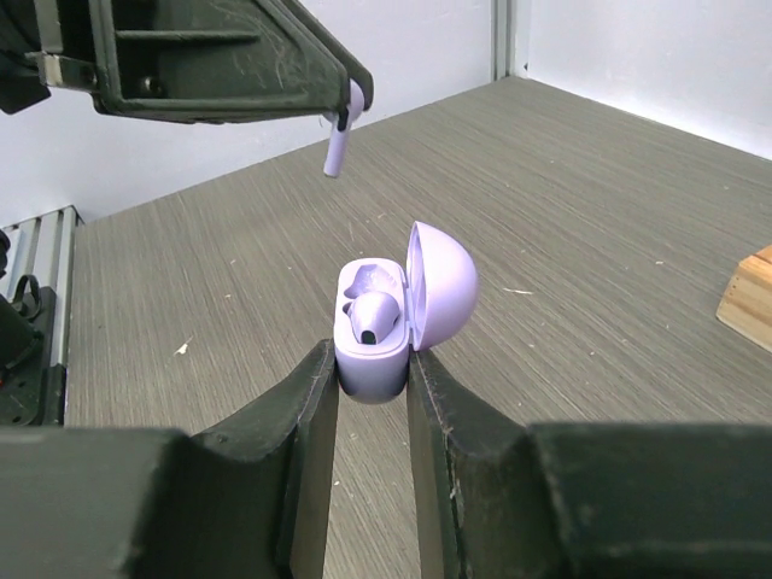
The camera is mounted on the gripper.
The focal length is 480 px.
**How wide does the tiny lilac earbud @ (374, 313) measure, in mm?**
14 mm

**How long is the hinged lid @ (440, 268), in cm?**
3.1 cm

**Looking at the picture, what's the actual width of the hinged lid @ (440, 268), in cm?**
2.0 cm

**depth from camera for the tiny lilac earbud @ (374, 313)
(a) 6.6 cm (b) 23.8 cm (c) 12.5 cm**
c

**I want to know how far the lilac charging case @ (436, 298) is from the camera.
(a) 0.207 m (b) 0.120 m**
b

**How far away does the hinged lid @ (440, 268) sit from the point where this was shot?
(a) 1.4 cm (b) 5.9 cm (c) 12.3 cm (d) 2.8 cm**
c

